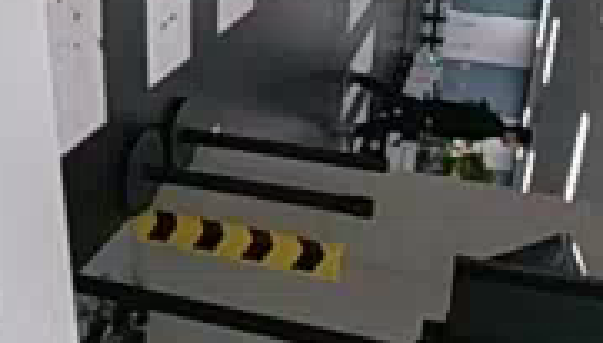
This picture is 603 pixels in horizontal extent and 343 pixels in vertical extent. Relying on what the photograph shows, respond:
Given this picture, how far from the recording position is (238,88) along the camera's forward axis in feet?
12.479

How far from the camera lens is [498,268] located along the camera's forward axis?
70.48 inches

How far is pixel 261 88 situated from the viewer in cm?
424.5

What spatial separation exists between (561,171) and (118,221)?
802.8 cm

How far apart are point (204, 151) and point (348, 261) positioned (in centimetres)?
101.1

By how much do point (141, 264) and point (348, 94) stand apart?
16.342ft

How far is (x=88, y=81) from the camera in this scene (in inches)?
87.95

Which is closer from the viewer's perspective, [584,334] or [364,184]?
[584,334]

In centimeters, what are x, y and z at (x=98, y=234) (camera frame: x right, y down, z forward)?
(-70.6, 21.6, 252.1)

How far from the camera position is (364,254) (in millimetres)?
2727

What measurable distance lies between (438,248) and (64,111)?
145.1cm

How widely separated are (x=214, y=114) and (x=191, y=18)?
25.25 inches

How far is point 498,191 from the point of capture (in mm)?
3152

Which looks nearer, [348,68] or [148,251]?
[148,251]

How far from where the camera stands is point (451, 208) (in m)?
3.029

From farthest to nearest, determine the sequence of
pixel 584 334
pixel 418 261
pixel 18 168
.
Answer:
pixel 418 261 → pixel 584 334 → pixel 18 168

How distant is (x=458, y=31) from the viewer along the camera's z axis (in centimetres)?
1526.3

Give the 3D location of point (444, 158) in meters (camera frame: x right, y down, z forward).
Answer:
(2.173, -0.227, 11.213)

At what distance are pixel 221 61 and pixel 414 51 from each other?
10.962 meters

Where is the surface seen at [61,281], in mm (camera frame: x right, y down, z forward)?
(-251, 114, 762)

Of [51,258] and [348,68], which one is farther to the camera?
[348,68]

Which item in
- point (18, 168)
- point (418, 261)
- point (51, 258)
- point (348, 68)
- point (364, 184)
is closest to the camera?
point (18, 168)

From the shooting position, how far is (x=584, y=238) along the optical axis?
287.6 centimetres
